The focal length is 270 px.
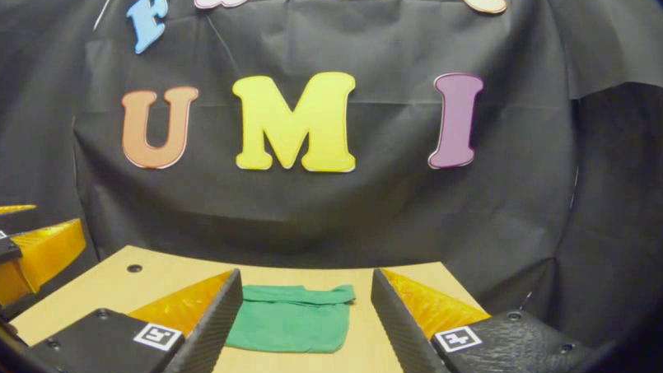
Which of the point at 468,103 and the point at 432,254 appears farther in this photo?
the point at 432,254

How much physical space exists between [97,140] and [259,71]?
698mm

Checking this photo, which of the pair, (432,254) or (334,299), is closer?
(334,299)

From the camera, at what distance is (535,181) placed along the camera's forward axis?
71.8 centimetres

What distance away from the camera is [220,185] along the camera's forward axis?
76.1cm

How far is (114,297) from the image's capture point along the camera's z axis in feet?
1.464

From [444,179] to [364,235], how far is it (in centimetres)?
31.4

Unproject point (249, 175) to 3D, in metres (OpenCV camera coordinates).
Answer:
(-0.244, -0.033, 0.759)

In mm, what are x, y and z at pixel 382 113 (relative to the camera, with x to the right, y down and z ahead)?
(147, -231, 711)

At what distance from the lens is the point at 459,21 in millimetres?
648

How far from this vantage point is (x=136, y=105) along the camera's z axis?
686 millimetres

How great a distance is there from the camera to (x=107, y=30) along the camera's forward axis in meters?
0.605

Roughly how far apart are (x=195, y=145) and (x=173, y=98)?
0.201 metres

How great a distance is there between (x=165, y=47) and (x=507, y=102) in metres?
1.186

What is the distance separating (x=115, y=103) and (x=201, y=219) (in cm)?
59.4

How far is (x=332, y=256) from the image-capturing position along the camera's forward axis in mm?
834

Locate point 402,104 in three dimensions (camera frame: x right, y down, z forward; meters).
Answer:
(0.207, -0.262, 0.704)

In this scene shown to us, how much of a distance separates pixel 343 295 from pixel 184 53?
3.195ft

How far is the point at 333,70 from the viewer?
2.257 feet

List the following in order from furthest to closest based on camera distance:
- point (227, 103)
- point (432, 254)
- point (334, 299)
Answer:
point (432, 254) > point (227, 103) > point (334, 299)

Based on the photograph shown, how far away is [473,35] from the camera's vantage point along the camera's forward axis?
64.9cm

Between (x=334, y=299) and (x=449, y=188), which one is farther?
(x=449, y=188)

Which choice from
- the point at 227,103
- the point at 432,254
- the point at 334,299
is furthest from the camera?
the point at 432,254
